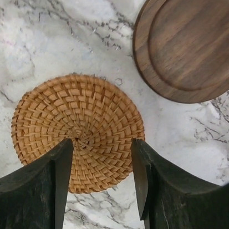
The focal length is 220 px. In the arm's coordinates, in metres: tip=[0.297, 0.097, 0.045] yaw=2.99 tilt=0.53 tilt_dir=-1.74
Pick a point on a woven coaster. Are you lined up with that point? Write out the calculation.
Woven coaster: pixel (77, 120)
Spot straight below the gripper: (102, 127)
Offset right in the image: about -0.018 m
Offset up in the image: about 0.006 m
Image right, in the arm's axes = (cos(yaw), sin(yaw)) = (cos(2.99), sin(2.99)) = (-0.989, 0.151)
Image up, in the arm's axes = (-sin(yaw), cos(yaw)) = (-0.151, -0.989)
Move = offset right * image right + offset up * image up = -0.018 * (-0.989, 0.151) + 0.006 * (-0.151, -0.989) = (0.017, -0.009) m
New position = tip + move = (0.297, 0.097) + (0.017, -0.009) = (0.314, 0.088) m
Length of the move = sqrt(0.017^2 + (-0.009)^2) = 0.019 m
Lined up (within 0.02 m)? 0.019 < 0.02, so yes
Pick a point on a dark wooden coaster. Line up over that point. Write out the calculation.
Dark wooden coaster: pixel (198, 39)
Spot straight below the gripper: (102, 127)
Offset right in the image: about 0.067 m
Offset up in the image: about 0.066 m
Image right, in the arm's axes = (cos(yaw), sin(yaw)) = (cos(2.99), sin(2.99)) = (-0.989, 0.151)
Image up, in the arm's axes = (-sin(yaw), cos(yaw)) = (-0.151, -0.989)
Move = offset right * image right + offset up * image up = 0.067 * (-0.989, 0.151) + 0.066 * (-0.151, -0.989) = (-0.076, -0.055) m
New position = tip + move = (0.297, 0.097) + (-0.076, -0.055) = (0.221, 0.042) m
Length of the move = sqrt((-0.076)^2 + (-0.055)^2) = 0.094 m
Lined up already (within 0.02 m)? 0.094 >= 0.02, so no
